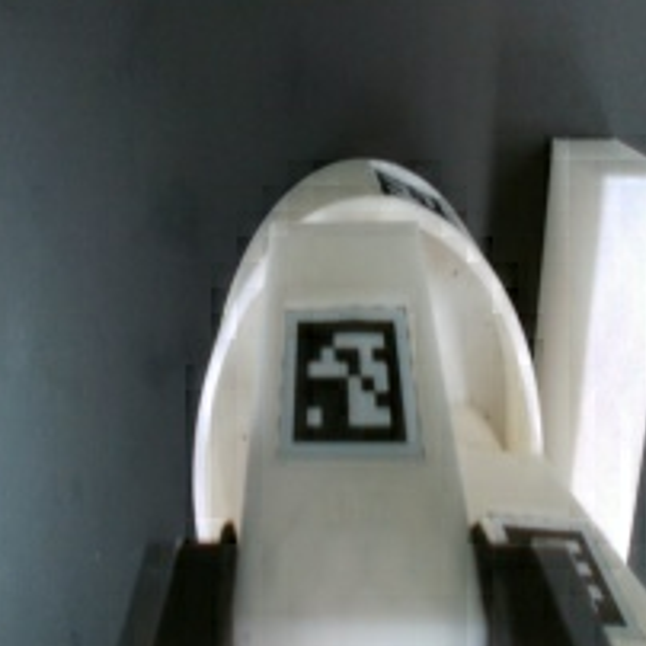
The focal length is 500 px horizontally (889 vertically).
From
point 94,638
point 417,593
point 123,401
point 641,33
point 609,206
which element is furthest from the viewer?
point 94,638

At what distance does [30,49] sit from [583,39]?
16.6 centimetres

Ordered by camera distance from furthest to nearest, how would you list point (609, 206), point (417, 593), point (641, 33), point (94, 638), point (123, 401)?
point (94, 638)
point (123, 401)
point (641, 33)
point (609, 206)
point (417, 593)

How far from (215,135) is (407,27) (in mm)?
62

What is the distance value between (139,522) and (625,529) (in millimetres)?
161

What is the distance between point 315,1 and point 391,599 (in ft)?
0.36

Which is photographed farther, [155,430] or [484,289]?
[155,430]

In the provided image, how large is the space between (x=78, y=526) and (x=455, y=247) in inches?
5.66

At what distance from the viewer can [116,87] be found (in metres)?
0.15

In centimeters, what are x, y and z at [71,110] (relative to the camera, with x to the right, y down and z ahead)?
(-7.7, -3.7, 15.4)

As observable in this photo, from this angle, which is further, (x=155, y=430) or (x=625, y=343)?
(x=155, y=430)

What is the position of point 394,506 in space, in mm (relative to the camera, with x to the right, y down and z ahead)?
(11, 15, 75)

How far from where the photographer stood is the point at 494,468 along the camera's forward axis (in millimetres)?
148

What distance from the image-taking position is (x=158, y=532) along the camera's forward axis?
186mm

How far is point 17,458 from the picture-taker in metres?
0.18

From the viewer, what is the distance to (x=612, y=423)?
0.15 m

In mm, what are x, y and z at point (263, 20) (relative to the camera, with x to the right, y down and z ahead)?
(-18, -51, 150)

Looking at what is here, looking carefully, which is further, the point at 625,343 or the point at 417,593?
the point at 625,343

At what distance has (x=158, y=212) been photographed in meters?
0.16

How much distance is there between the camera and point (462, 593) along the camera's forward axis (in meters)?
0.07

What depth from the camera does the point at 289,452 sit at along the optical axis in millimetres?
78

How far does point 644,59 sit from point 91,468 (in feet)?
0.65

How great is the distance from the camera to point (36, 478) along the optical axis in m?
0.18
